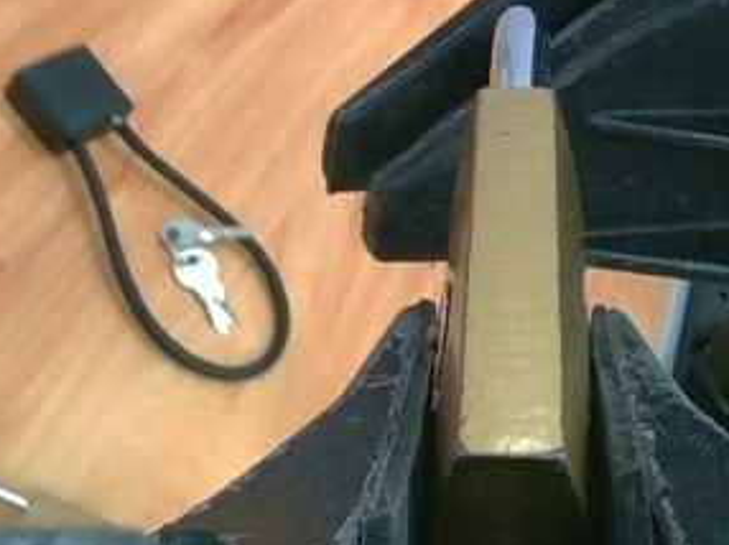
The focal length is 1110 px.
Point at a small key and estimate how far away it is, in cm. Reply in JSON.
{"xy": [197, 278], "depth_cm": 41.0}
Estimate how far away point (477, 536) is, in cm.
9.2
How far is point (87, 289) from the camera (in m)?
0.382
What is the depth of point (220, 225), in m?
0.430
